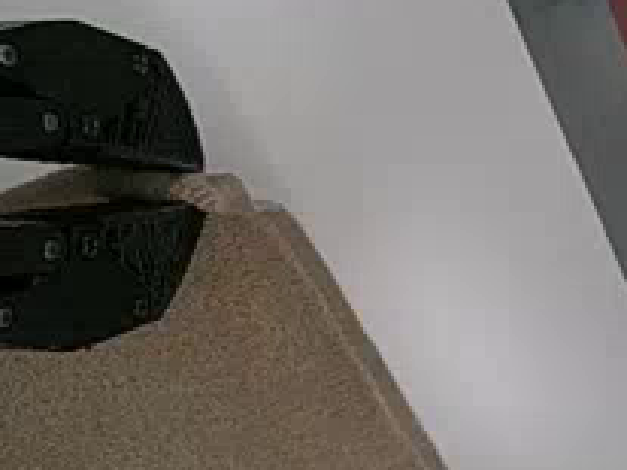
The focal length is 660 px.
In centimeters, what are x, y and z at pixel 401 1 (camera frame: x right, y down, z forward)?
(4.7, -12.6, 34.5)

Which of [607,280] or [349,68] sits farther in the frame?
[607,280]

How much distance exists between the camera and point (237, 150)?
11.46 inches

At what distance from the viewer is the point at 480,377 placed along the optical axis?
0.367 meters

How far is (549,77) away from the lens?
68.65 inches

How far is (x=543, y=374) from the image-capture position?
39.7 centimetres

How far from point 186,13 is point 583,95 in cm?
179.8

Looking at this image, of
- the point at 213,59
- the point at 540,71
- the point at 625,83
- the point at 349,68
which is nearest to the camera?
the point at 213,59

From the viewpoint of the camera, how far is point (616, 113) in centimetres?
193.9

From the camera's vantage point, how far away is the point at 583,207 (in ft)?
1.408

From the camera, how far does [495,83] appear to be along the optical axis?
384 mm

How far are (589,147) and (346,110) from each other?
1726 mm

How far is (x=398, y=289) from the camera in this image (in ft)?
1.103

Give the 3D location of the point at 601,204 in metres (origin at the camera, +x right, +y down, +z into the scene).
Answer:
(0.859, -0.087, 1.856)

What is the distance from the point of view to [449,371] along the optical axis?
1.160 ft

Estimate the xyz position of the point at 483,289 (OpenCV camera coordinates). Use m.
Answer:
(0.098, 0.032, 0.371)

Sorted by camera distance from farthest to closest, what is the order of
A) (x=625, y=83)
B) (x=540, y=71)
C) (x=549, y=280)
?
(x=625, y=83) > (x=540, y=71) > (x=549, y=280)

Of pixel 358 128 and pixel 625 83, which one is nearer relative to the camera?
pixel 358 128

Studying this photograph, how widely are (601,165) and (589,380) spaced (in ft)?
5.339

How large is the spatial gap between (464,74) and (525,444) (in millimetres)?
223

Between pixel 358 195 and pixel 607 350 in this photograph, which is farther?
pixel 607 350

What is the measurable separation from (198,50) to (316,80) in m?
0.059

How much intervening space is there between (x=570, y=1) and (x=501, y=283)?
1.738 meters
